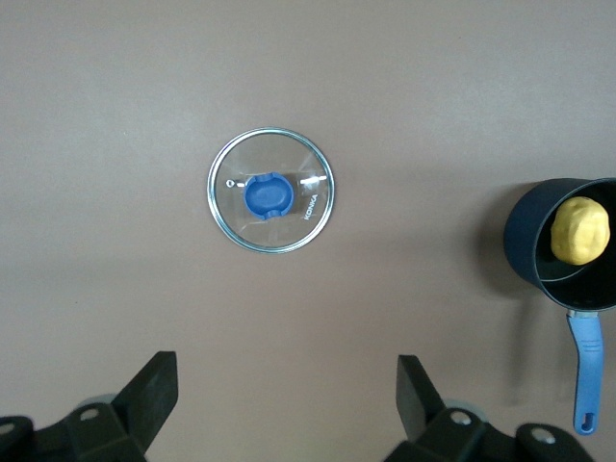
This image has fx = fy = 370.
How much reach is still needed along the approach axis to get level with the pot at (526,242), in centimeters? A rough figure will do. 32
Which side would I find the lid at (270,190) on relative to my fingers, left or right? left
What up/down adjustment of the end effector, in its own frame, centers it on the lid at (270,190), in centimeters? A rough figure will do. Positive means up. +9
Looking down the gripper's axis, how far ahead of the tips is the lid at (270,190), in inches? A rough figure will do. 12
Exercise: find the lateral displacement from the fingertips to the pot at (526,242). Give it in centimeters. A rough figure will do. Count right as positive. +29
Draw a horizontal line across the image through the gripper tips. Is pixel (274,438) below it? yes
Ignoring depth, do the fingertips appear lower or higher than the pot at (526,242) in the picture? lower
